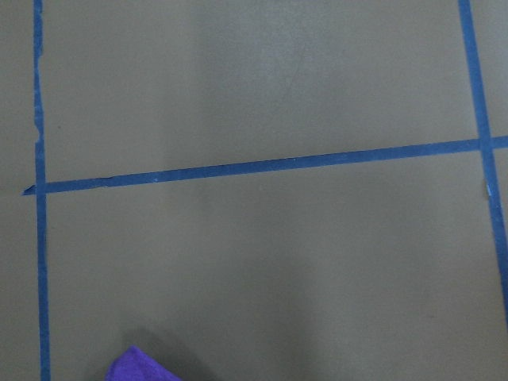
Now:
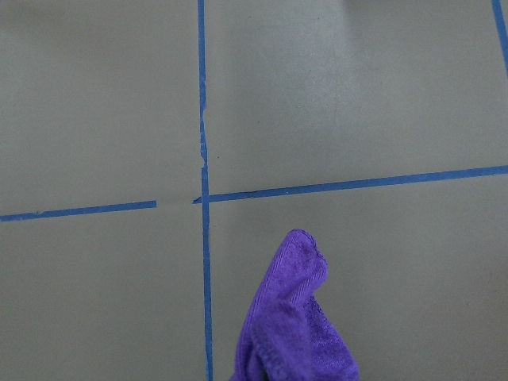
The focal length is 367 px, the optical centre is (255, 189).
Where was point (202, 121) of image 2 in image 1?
[36, 74]
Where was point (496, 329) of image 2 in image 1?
[430, 366]
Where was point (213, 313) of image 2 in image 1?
[52, 351]
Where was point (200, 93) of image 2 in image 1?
[34, 31]
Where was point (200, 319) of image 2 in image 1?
[34, 360]
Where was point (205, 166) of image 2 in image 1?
[40, 140]
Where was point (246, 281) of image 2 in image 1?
[97, 306]
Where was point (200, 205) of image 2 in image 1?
[33, 197]
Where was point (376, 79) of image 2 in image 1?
[283, 15]
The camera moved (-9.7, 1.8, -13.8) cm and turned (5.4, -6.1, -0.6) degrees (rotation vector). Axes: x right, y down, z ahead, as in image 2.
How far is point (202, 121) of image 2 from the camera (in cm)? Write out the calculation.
In image 1: (36, 74)
Lens distortion: small
Corrected for the turn = (36, 74) rotated by (-5.4, 6.1, 0.6) degrees = (91, 114)
Shift in x = 91 - 202 = -111 px
Pixels from centre = 91 - 255 = -164 px
Depth = (focal length · move right - pixels from centre · move ahead) / shift = (367 · (-9.7) - (-164) · (-13.8)) / (-111) = (-3559.9 - 2263.2) / (-111) = -5823.1 / (-111) = 52.5 cm
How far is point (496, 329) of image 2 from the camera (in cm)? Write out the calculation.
In image 1: (430, 366)
Lens distortion: small
Corrected for the turn = (430, 366) rotated by (-5.4, 6.1, 0.6) degrees = (490, 426)
Shift in y = 426 - 329 = 97 px
Pixels from centre = 426 - 189 = 237 px
Depth = (focal length · move down - pixels from centre · move ahead) / shift = (367 · 1.8 - 237 · (-13.8)) / 97 = (660.6 - (-3270.6)) / 97 = 3931.2 / 97 = 40.5 cm
